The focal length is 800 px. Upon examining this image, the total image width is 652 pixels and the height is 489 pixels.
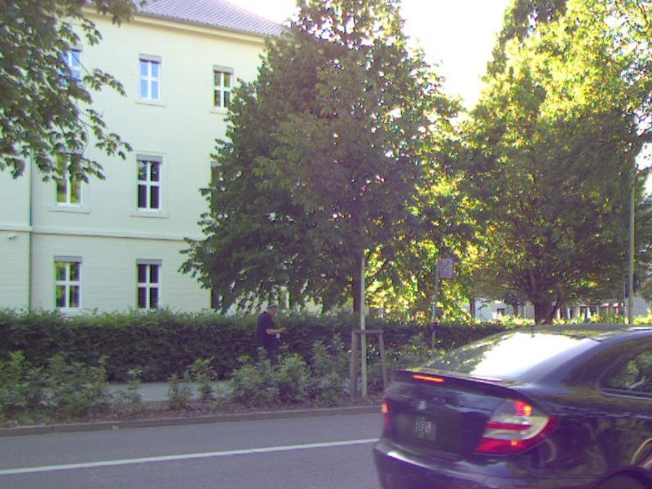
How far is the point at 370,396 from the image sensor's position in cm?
452

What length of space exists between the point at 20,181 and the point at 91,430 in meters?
22.9

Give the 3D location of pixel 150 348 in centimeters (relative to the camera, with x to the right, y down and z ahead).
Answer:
(-391, 227, 1847)

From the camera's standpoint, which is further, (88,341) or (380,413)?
(88,341)

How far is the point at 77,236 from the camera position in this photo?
32.6 meters

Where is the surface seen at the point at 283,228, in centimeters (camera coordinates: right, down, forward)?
(-113, -39, 2221)

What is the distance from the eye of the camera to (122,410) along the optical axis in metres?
12.3

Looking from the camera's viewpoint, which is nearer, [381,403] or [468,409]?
[468,409]

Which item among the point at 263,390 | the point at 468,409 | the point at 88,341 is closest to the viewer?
the point at 468,409

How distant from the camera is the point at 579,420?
4.23 m

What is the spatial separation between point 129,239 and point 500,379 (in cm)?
3063

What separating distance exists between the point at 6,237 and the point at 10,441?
22.7 m

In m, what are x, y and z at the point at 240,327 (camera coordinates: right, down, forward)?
(-2.00, 1.91, 19.40)

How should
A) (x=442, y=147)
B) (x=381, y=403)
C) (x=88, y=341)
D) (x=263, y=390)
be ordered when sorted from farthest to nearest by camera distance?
(x=442, y=147), (x=88, y=341), (x=263, y=390), (x=381, y=403)

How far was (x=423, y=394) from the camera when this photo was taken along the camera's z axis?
4.03 metres

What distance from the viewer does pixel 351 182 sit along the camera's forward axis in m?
14.2

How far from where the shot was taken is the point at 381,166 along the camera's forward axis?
47.5 ft

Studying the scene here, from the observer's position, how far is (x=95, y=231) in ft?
108

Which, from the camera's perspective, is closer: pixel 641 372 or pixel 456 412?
pixel 456 412

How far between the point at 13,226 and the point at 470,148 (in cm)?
1728

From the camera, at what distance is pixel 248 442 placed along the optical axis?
373 inches

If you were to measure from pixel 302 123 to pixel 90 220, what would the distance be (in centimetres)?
2071

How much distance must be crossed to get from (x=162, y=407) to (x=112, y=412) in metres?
0.75
